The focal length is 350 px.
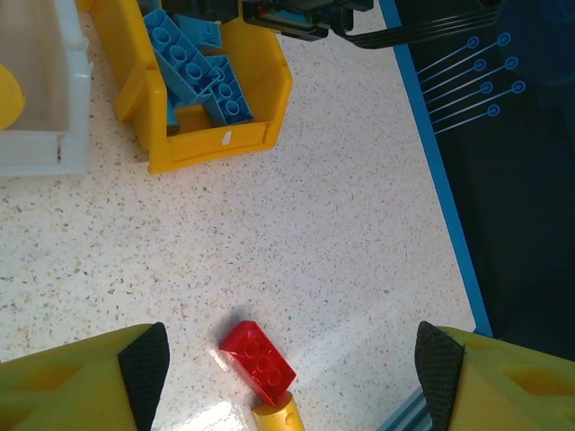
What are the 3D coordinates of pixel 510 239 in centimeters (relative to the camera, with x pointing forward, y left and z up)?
(54.8, -35.3, -3.8)

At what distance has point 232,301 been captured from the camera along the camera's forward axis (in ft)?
0.983

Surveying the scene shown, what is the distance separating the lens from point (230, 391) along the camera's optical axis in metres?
0.282

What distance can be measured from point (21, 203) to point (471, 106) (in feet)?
1.954

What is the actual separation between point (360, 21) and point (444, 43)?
0.157 m

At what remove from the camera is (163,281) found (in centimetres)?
26.7

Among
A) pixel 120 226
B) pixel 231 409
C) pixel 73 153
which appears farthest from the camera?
pixel 231 409

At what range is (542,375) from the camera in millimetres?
67

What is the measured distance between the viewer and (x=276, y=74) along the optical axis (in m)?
0.281

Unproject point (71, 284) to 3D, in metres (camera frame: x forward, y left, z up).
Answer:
(0.230, 0.144, -0.046)

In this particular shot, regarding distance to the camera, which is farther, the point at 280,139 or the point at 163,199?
the point at 280,139

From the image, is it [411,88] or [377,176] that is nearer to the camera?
[377,176]

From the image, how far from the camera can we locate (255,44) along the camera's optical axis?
0.286 meters

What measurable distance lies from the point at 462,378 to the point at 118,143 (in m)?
0.272

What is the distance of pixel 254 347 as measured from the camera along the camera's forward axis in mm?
280

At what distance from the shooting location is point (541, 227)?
514 mm

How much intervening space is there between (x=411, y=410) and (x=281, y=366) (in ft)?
0.730
